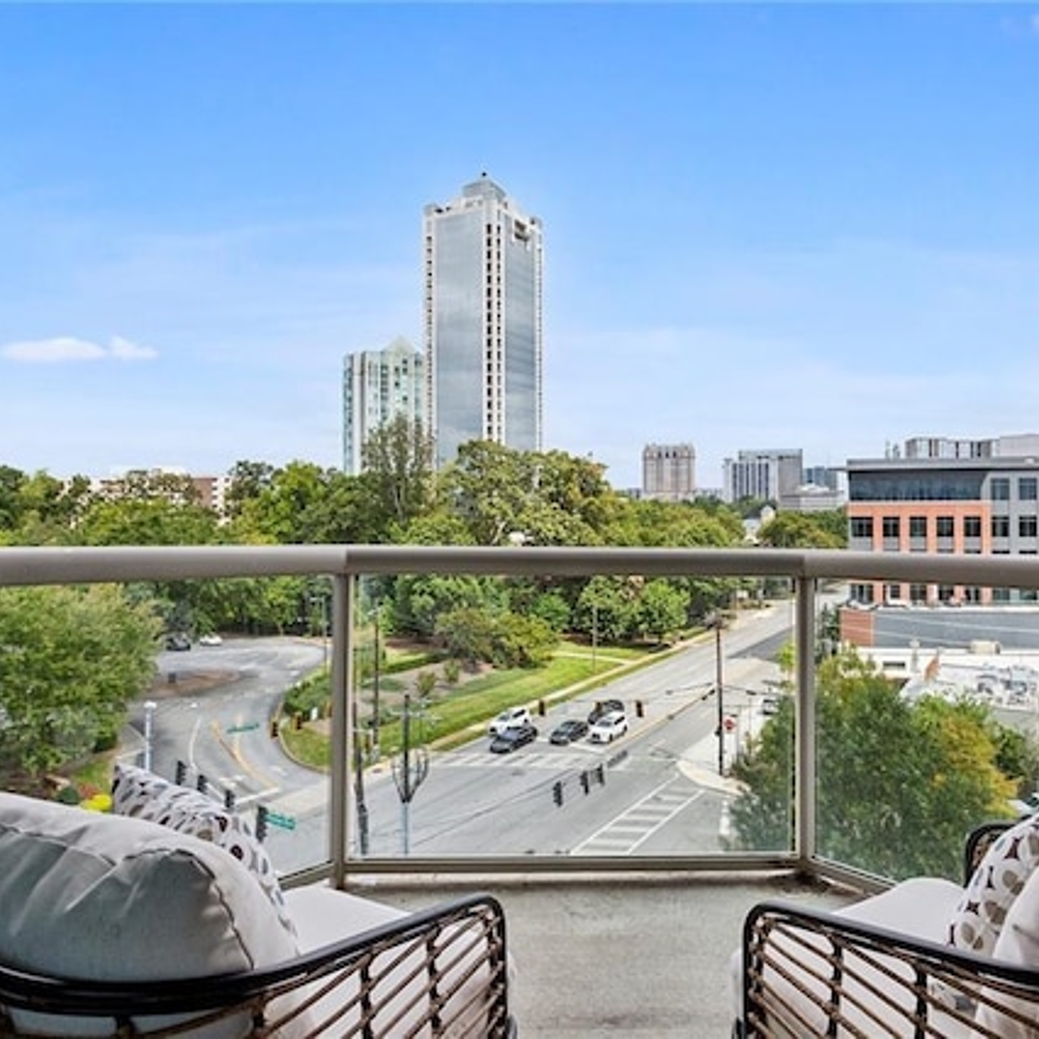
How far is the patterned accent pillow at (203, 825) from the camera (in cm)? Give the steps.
Edges: (111, 779), (284, 897)
Real span ≈ 32.3 cm
Span in the image = √((284 - 111)² + (897 - 779)²) = 209 px
Focal length ≈ 870 px
Distance from the camera = focal length × real span / span in the image = 870 × 32.3 / 209 = 134.5 cm
